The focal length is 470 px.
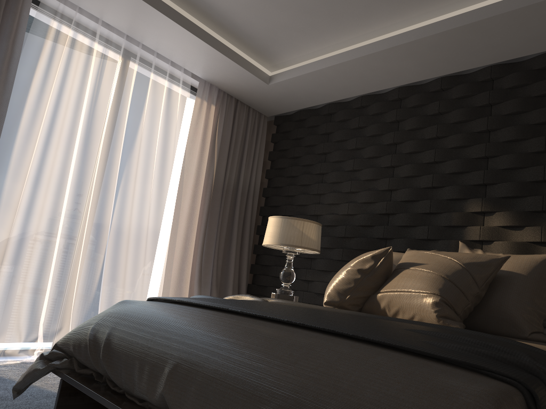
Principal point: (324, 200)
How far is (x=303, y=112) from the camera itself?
475cm

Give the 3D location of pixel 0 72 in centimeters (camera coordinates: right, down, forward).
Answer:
(-204, -80, 295)

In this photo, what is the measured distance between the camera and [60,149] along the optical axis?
3332 mm

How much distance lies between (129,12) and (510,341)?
3.27 m

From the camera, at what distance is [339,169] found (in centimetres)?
427

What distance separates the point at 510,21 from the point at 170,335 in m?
2.64

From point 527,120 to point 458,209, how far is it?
2.48 ft

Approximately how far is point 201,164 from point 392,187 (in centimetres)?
179

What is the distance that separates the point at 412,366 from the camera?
114 centimetres

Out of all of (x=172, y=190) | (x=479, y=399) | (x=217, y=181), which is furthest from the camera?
(x=217, y=181)

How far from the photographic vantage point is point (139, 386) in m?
1.54

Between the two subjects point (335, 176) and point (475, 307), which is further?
point (335, 176)

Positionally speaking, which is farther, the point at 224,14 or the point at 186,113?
the point at 186,113

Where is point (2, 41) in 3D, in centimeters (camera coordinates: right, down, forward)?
(-204, -101, 298)

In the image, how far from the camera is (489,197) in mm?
3246

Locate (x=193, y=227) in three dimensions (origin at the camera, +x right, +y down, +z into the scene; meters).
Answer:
(-1.18, 0.25, 4.22)

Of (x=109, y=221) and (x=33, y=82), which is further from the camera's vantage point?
(x=109, y=221)

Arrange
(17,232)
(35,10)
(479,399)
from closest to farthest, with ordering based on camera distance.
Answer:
(479,399), (17,232), (35,10)

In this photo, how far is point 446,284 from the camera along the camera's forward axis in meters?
2.20

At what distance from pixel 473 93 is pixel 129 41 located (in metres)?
2.74

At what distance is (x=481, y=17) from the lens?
293 cm

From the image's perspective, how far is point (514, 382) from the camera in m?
1.08

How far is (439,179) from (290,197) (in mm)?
1656
